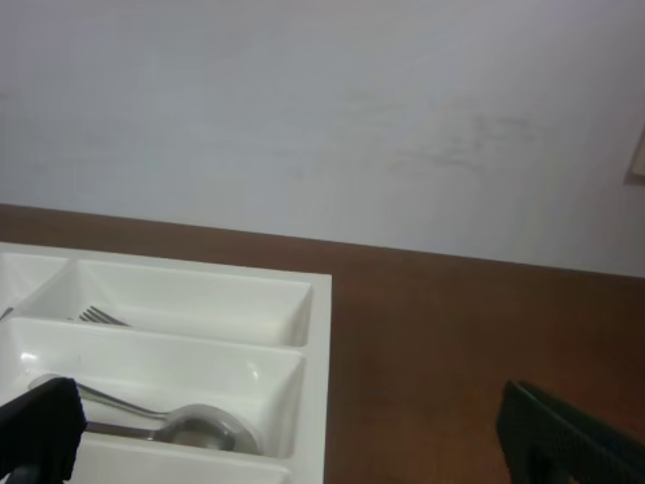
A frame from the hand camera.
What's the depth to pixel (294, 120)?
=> 581 mm.
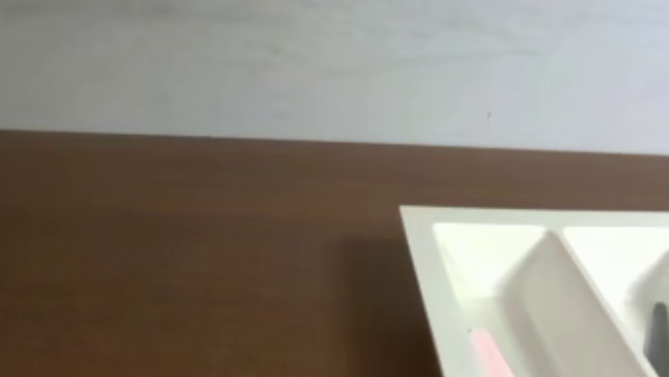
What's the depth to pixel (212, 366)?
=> 343 mm.
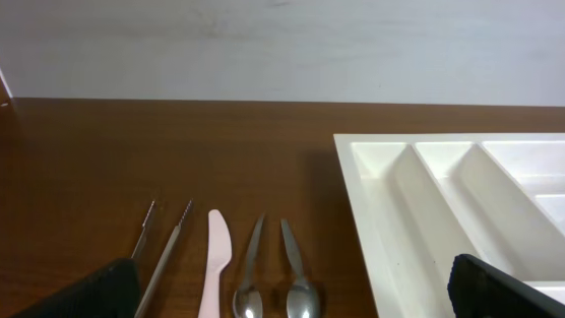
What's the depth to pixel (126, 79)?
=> 617 mm.
